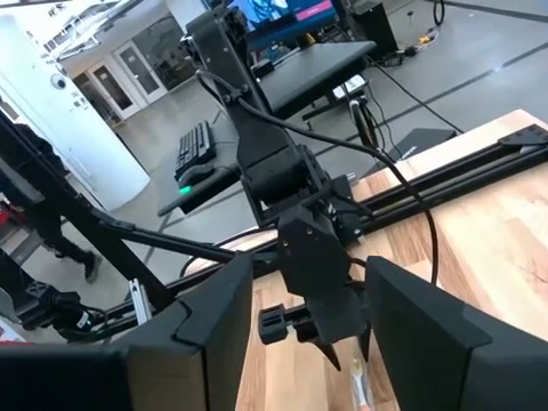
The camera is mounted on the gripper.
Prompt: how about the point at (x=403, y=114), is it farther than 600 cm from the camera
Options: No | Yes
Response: No

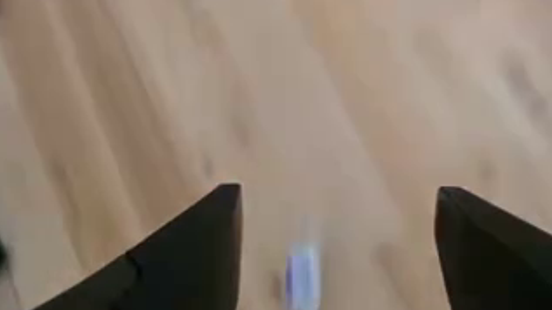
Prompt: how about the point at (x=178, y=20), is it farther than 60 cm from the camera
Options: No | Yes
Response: No

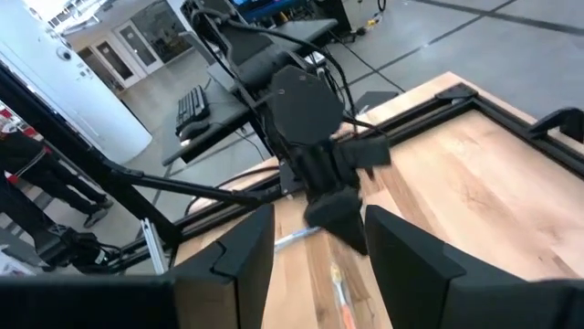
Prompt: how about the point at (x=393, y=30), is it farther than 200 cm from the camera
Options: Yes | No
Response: Yes

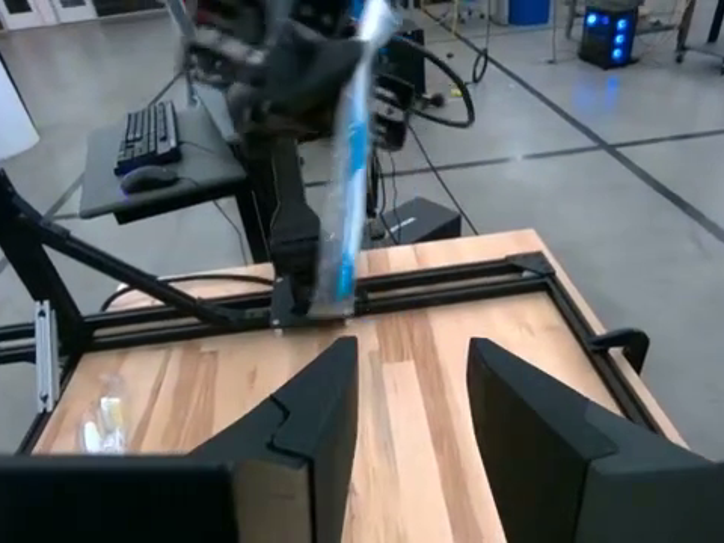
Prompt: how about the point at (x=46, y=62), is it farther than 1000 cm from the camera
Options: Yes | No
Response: No

